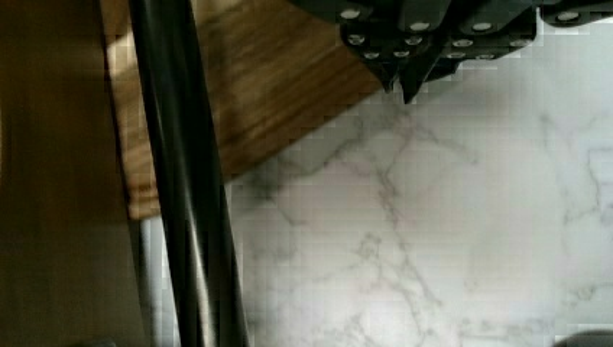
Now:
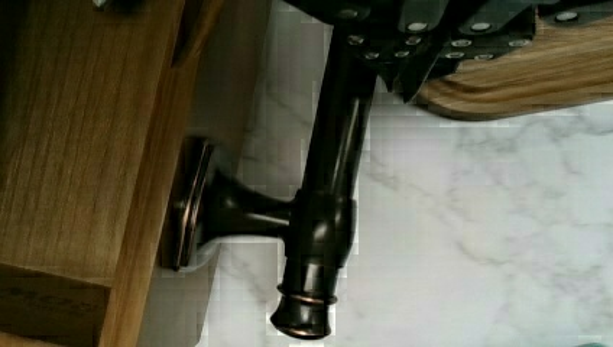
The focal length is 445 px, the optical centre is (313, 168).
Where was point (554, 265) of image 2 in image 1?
[313, 332]
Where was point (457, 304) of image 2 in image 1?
out of view
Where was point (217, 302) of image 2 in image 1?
out of view
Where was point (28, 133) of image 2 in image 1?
out of view
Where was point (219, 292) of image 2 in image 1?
out of view
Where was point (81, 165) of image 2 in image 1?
out of view
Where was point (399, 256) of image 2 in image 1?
out of view
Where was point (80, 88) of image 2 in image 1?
out of view
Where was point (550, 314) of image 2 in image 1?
out of view
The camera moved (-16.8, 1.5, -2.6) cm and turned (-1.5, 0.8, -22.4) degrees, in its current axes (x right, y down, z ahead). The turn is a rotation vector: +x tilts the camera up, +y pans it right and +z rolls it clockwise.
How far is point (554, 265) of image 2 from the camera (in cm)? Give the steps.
In image 1: (313, 332)
Lens distortion: small
Without the rotation = (313, 332) rotated by (1.5, -0.8, 22.4) degrees = (247, 306)
Parallax in x = 247 − 554 = -307 px
Pixels from centre = 247 − 313 = -66 px
Depth = (focal length × move right − pixels from centre × move ahead) ÷ parallax = (445 × (-16.8) − (-66) × (-2.6)) ÷ (-307) = (-7476 − 171.6) ÷ (-307) = -7647.6 ÷ (-307) = 24.9 cm
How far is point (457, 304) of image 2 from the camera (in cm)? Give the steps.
In image 1: out of view, so can't triangulate
Estimated depth ≈ 24.9 cm
